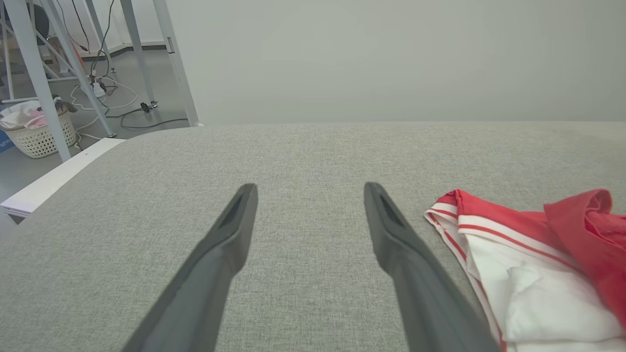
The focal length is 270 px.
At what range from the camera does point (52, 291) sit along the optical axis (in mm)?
201

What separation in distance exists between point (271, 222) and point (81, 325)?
0.160 m

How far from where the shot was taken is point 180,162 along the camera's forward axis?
1.122 ft

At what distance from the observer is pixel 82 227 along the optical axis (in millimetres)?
258

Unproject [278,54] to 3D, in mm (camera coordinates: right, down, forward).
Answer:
(-75, -270, 589)

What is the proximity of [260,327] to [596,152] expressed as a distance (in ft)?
1.457

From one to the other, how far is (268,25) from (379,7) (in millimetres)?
225

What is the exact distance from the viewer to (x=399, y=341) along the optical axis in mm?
173

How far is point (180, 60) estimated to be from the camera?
0.612m

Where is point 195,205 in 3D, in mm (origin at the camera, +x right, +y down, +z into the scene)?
(-121, 30, 273)

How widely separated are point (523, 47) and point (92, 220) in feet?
2.547

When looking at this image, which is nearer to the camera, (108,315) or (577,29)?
(108,315)

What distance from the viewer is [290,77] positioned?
24.31 inches

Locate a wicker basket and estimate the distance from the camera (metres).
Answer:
(36, 133), 0.993 metres

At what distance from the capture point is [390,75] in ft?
1.966

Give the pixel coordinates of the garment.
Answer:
(544, 265)

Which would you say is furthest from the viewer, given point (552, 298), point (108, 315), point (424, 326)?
point (108, 315)

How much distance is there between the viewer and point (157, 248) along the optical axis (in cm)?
23.2

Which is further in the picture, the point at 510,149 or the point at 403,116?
the point at 403,116
